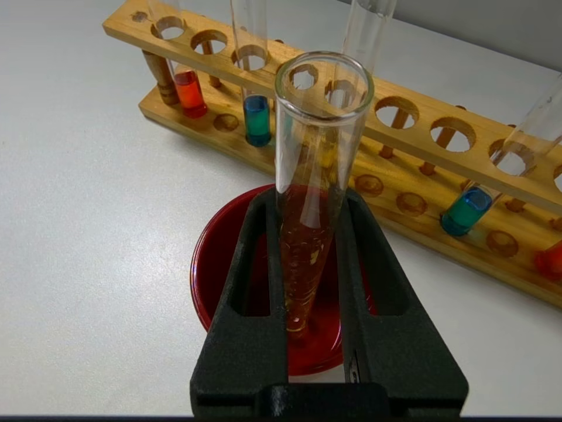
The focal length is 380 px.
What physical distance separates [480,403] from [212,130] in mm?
247

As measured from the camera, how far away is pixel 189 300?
238 millimetres

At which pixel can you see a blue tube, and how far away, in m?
(256, 120), 0.259 m

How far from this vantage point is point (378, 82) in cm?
20.8

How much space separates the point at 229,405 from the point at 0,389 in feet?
0.687

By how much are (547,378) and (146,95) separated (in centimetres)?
33.5

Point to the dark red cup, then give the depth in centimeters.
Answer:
(213, 258), 16.9 centimeters

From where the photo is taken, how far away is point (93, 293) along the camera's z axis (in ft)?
0.788

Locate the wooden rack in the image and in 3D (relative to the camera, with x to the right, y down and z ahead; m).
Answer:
(424, 193), at (0.097, -0.012, 0.259)

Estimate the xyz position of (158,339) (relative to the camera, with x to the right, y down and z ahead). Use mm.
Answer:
(-74, 77, 226)

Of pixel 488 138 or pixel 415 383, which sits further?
pixel 488 138

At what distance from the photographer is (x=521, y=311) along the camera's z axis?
0.235 meters

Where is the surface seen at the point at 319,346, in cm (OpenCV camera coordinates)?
(2.2, 7.8, 22.1)

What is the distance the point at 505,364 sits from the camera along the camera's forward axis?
0.220 metres

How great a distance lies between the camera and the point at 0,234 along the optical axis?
0.854 feet

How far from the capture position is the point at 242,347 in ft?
0.285

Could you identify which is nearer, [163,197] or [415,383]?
[415,383]

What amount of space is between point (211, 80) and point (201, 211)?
111mm

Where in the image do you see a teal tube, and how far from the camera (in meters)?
[465, 211], 0.226 meters

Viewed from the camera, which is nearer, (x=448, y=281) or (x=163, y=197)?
(x=448, y=281)

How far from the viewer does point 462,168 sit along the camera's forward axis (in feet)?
0.607
